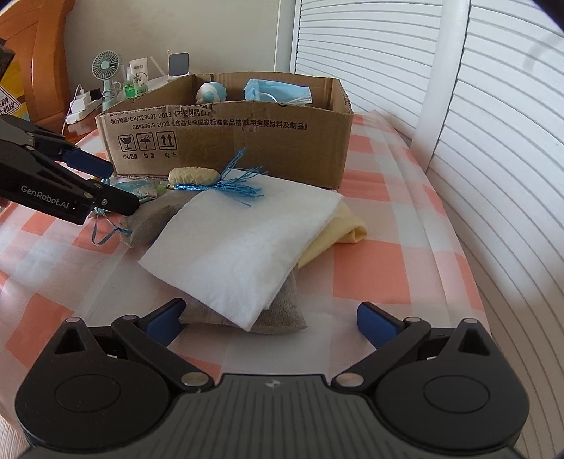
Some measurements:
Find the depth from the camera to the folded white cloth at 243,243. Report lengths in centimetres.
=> 15 centimetres.
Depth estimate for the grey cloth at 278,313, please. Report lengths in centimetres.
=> 13 centimetres.
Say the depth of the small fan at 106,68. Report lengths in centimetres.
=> 57 centimetres.
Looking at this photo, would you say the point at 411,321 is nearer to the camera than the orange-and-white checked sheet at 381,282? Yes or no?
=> Yes.
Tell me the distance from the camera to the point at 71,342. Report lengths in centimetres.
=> 7 centimetres.
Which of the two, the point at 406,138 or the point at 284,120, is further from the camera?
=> The point at 406,138.
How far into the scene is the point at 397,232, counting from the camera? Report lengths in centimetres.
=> 20 centimetres.
